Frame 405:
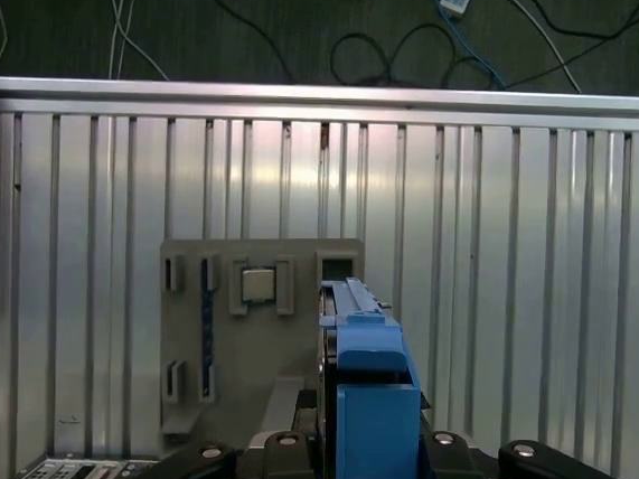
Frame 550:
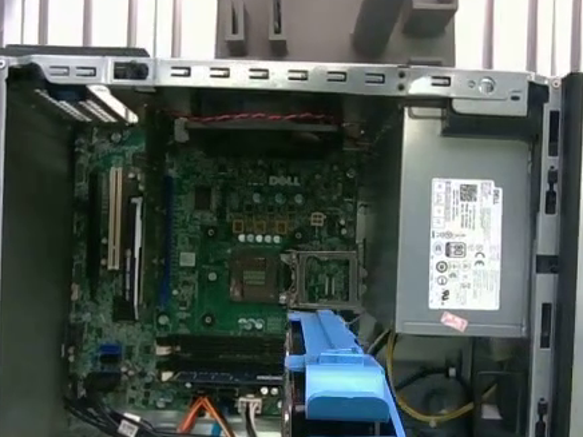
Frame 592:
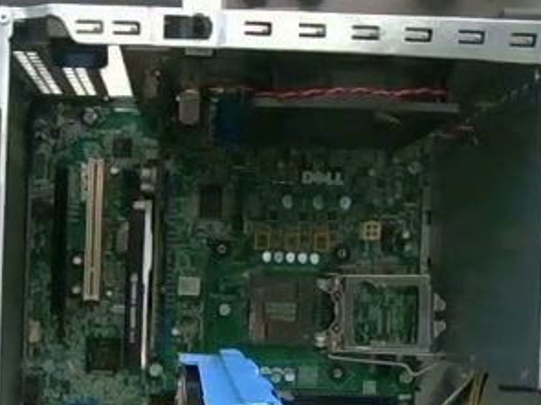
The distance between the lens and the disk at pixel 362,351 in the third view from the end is 0.113 m.
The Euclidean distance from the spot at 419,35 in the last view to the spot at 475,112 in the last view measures 0.105 m.
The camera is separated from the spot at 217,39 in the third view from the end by 1.304 m.
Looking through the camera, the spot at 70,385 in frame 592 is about 0.431 m away.
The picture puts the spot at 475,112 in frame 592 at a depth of 0.407 m.
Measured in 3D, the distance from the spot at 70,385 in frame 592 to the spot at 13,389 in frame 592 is 0.052 m.
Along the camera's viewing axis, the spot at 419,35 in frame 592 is 0.315 m out.
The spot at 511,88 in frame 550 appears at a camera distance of 0.309 m.
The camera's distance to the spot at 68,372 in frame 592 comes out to 0.432 m.
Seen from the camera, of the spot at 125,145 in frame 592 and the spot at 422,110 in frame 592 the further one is the spot at 125,145 in frame 592.
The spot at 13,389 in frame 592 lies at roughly 0.384 m from the camera.
